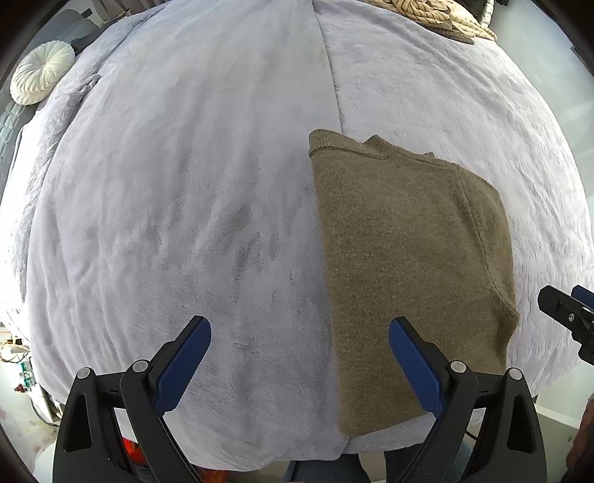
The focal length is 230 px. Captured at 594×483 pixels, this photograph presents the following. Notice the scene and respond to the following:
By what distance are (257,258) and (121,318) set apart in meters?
0.223

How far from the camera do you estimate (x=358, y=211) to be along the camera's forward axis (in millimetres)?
244

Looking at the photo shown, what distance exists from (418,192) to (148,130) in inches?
16.26

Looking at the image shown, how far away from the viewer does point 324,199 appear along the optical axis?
24.8 cm

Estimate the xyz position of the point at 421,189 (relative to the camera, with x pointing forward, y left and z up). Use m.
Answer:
(0.255, -0.157, 0.080)

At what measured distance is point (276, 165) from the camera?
0.870 ft

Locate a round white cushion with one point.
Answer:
(40,73)

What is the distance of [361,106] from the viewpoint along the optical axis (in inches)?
11.03

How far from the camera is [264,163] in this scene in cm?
26.6

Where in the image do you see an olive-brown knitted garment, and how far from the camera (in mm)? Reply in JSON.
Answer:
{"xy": [408, 268], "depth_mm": 238}

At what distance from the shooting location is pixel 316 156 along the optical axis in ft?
0.856

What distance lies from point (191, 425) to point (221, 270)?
225mm

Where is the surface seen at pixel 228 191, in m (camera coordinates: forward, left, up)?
(0.262, 0.085, 0.073)

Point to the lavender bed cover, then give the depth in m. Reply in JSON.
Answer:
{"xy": [185, 185], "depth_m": 0.263}

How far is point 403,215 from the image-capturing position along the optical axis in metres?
0.247

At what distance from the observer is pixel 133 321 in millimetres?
242

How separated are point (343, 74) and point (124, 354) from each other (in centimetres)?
55.3
